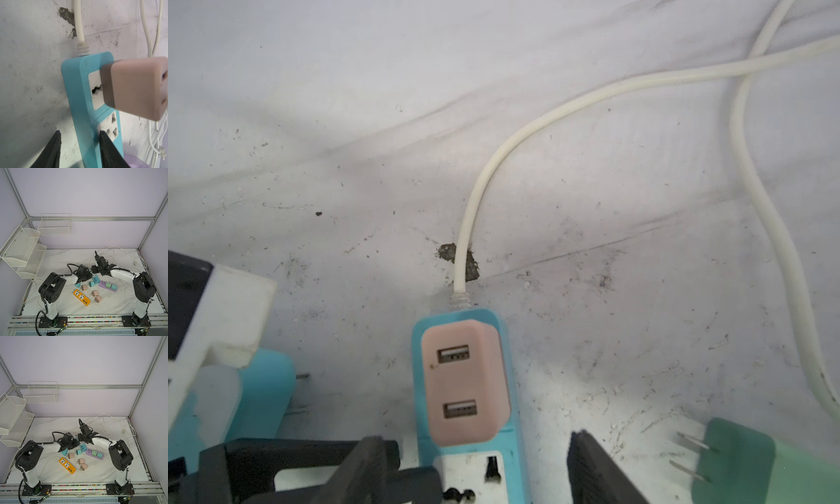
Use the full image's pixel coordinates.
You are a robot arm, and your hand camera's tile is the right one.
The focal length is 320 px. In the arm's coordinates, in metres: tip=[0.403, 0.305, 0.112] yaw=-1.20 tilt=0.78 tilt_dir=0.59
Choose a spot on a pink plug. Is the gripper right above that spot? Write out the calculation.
Pink plug: at (464, 382)
Going straight down, the gripper lands at: (493, 425)
Offset right in the picture ~ -0.013 m
Offset up in the picture ~ 0.017 m
Picture right, in the arm's axes = (cos(yaw), sin(yaw)) = (cos(-1.20), sin(-1.20)) = (0.362, -0.932)
Picture up, in the arm's axes = (-sin(yaw), cos(yaw)) = (0.932, 0.362)
Move = offset right * picture right + offset up * picture up = -0.013 * (0.362, -0.932) + 0.017 * (0.932, 0.362) = (0.011, 0.018) m
Goal = tip + move = (0.403, 0.305) + (0.011, 0.018) = (0.414, 0.323) m
Length of the move = sqrt(0.011**2 + 0.018**2) = 0.021 m
Lined up (within 0.02 m)? 0.021 >= 0.02, so no
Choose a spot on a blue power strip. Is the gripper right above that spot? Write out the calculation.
Blue power strip: at (474, 496)
Going straight down, the gripper lands at: (493, 425)
Offset right in the picture ~ -0.012 m
Offset up in the picture ~ -0.030 m
Picture right, in the arm's axes = (cos(yaw), sin(yaw)) = (cos(-1.20), sin(-1.20)) = (0.362, -0.932)
Picture up, in the arm's axes = (-sin(yaw), cos(yaw)) = (0.932, 0.362)
Move = offset right * picture right + offset up * picture up = -0.012 * (0.362, -0.932) + (-0.030) * (0.932, 0.362) = (-0.032, 0.000) m
Goal = tip + move = (0.403, 0.305) + (-0.032, 0.000) = (0.371, 0.305) m
Length of the move = sqrt((-0.032)**2 + 0.000**2) = 0.032 m
Lined up (within 0.02 m)? 0.032 >= 0.02, so no
